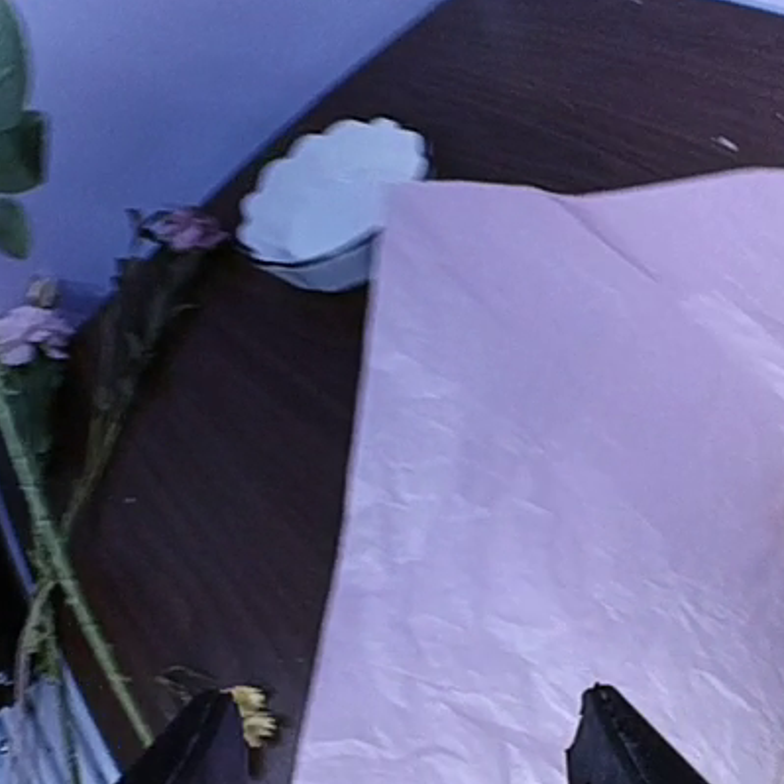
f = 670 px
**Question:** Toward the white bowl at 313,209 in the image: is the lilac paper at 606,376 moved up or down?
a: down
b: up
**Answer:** b: up

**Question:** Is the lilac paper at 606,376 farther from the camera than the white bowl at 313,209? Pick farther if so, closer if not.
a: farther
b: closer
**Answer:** b: closer

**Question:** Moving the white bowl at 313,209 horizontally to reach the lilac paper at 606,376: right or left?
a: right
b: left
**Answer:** a: right

